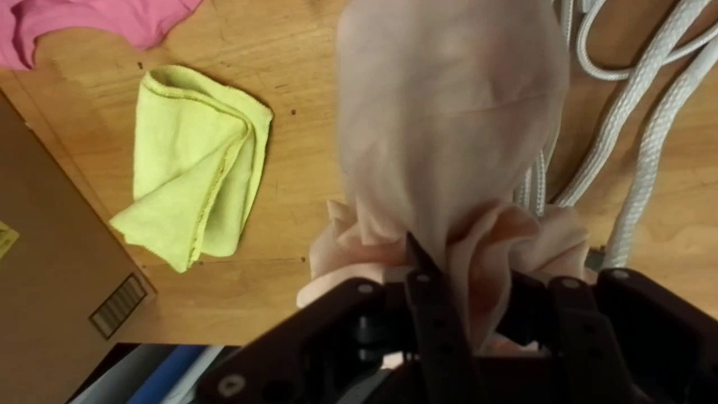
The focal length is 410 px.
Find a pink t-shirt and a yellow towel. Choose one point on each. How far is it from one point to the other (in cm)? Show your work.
Pink t-shirt: at (138, 18), depth ~ 33.3 cm
Yellow towel: at (203, 122), depth ~ 36.1 cm
Gap in the image plane ~ 8.9 cm
Depth gap = 36.1 - 33.3 = 2.8 cm
Total distance = sqrt(gap in the image plane**2 + depth gap**2) = sqrt(8.9**2 + 2.8**2) = 9.3 cm
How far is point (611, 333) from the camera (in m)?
0.091
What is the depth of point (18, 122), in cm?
42.8
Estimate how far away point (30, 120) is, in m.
0.432
